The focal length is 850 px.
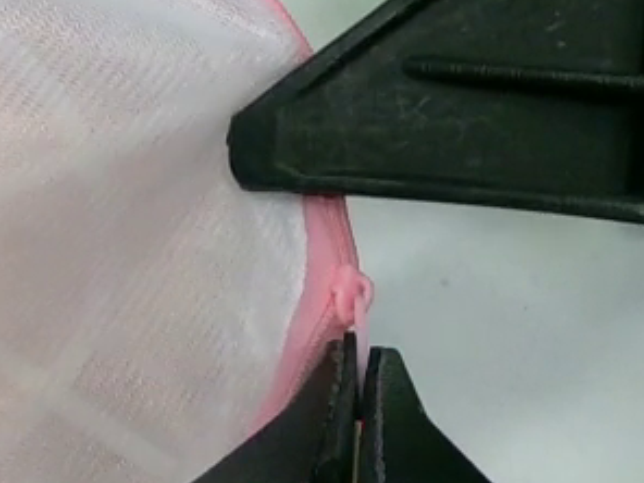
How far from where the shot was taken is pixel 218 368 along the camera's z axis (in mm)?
160

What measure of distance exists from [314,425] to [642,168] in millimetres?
83

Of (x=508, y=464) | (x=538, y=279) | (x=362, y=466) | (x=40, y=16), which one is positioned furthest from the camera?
(x=538, y=279)

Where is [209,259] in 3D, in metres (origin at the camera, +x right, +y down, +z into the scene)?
(-0.020, 0.003, 0.158)

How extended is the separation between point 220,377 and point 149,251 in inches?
1.05

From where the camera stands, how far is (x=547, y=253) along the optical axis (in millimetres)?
408

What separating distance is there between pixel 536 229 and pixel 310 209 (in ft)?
0.900

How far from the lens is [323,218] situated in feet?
0.517

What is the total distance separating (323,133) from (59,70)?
4.5cm

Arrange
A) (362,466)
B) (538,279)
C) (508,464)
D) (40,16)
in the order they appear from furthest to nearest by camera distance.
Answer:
(538,279) → (508,464) → (40,16) → (362,466)

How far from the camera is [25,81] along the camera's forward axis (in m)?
0.146

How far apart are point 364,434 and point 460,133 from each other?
68mm

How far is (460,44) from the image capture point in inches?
5.96

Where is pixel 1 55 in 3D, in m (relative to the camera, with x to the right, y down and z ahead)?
(-0.052, -0.030, 0.145)

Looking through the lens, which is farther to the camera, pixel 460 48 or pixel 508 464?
pixel 508 464

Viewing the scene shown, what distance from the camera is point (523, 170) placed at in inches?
6.02

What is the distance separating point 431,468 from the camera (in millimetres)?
89

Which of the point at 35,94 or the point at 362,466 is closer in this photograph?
the point at 362,466

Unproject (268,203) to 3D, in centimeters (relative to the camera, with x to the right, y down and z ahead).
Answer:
(-0.9, -0.7, 15.8)

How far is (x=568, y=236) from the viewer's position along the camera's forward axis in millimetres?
420

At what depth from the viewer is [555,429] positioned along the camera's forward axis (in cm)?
36.9

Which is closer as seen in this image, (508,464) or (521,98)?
(521,98)

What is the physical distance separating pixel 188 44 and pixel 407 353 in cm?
22.1
